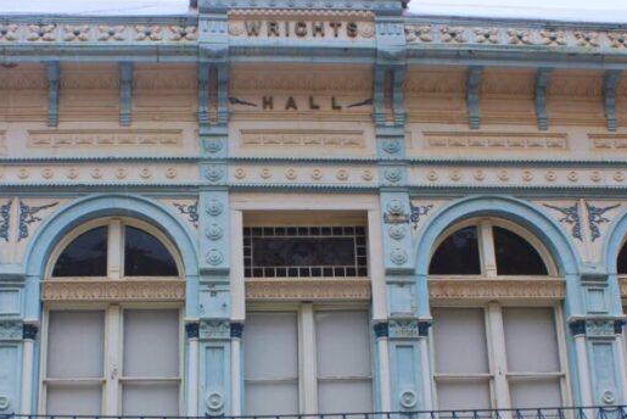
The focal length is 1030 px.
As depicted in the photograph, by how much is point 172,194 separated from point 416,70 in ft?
14.9

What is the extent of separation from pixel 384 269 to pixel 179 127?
4071 millimetres

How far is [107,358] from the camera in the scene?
1556 centimetres

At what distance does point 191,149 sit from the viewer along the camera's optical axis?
16740 mm

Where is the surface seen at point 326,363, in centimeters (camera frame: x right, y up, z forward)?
(21, -241, 1602)

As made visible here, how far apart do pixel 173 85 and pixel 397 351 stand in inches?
223

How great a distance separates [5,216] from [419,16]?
24.9ft

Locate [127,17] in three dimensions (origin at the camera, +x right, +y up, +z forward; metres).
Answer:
(-3.06, 3.13, 16.94)

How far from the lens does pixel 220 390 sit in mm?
15170

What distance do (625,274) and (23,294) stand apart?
31.5ft

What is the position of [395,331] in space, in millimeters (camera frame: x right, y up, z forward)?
(1251, -1883, 15803)

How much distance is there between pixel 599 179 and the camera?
17343 millimetres

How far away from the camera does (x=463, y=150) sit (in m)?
17.3

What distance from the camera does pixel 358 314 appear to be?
53.6 feet

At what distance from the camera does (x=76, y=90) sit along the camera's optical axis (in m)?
16.8

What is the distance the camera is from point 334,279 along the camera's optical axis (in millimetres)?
16180

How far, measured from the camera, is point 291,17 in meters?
17.4

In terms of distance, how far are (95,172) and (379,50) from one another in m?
4.99
